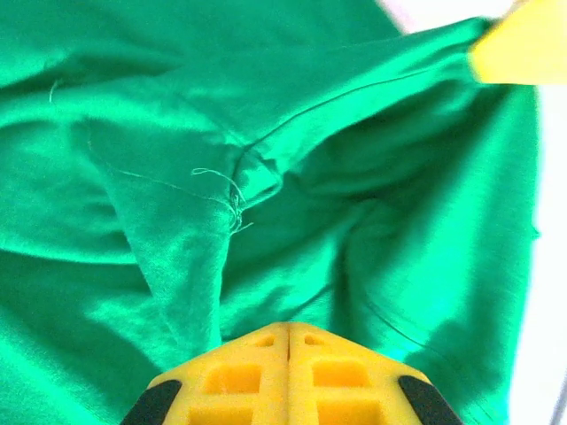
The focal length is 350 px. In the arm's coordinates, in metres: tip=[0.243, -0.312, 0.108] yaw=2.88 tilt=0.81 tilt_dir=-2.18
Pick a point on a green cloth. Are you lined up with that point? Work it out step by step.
Green cloth: pixel (381, 168)
Spot straight below the gripper: (236, 333)
Offset right in the picture ~ 0.069 m
Offset up in the picture ~ 0.082 m
Picture right, in the arm's axes = (cos(yaw), sin(yaw)) = (cos(2.88), sin(2.88)) = (-0.966, 0.259)
Picture up, in the arm's axes = (-sin(yaw), cos(yaw)) = (-0.259, -0.966)
Move = offset right * picture right + offset up * picture up = 0.069 * (-0.966, 0.259) + 0.082 * (-0.259, -0.966) = (-0.088, -0.061) m
New position = tip + move = (0.243, -0.312) + (-0.088, -0.061) = (0.155, -0.373) m
Distance to move = sqrt((-0.088)**2 + (-0.061)**2) = 0.107 m
Lined up (within 0.02 m)? 0.107 >= 0.02, so no
